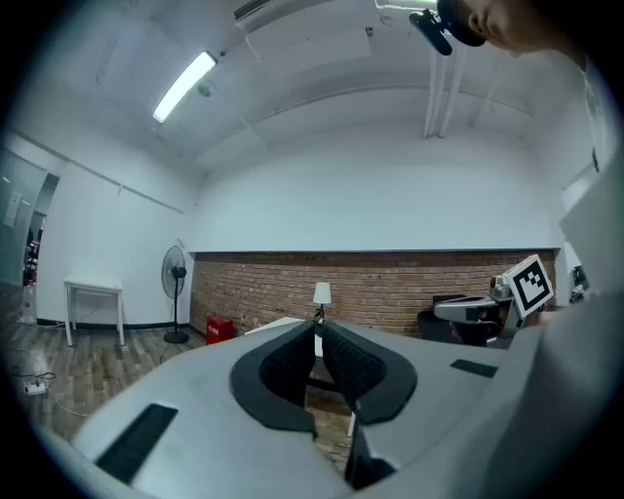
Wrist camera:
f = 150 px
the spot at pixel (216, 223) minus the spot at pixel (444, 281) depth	0.95 metres.
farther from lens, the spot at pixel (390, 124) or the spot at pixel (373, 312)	The spot at pixel (390, 124).
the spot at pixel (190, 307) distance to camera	2.08 metres.
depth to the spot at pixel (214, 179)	2.35 metres.
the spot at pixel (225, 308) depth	1.78 metres.
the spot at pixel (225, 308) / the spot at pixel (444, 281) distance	2.55 metres.
